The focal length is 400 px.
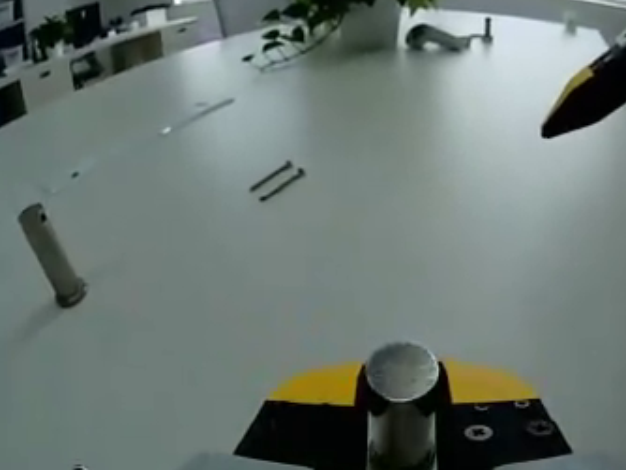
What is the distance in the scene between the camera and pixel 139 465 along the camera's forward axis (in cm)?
14.1

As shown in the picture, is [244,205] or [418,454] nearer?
[418,454]

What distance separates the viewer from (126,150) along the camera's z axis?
0.432 m

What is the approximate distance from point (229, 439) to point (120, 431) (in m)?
0.056

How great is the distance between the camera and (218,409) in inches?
6.49

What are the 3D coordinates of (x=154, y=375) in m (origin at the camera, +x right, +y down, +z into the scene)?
(-0.083, 0.071, 0.182)

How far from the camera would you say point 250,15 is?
4.886 ft

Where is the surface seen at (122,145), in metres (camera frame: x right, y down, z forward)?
(-0.243, -0.103, 0.449)

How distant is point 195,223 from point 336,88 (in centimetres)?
34.5

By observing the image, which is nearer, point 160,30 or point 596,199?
point 596,199

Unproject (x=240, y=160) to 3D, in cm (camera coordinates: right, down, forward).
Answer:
(-7.0, -7.0, 37.2)

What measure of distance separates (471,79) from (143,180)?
0.489 m

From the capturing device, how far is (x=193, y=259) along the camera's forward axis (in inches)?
10.02

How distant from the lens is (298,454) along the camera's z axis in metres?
0.073

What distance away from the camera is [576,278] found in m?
0.194

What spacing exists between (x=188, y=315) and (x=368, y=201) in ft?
0.502

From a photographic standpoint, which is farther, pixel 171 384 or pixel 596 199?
pixel 596 199

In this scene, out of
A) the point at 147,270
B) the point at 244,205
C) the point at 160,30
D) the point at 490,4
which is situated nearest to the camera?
the point at 147,270

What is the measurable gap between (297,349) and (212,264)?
0.089 metres

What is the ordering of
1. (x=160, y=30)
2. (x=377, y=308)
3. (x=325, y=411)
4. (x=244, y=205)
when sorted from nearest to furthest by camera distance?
1. (x=325, y=411)
2. (x=377, y=308)
3. (x=244, y=205)
4. (x=160, y=30)

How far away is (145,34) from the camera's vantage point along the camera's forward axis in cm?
277.2

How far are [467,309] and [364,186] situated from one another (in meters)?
0.143

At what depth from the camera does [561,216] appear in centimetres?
24.4
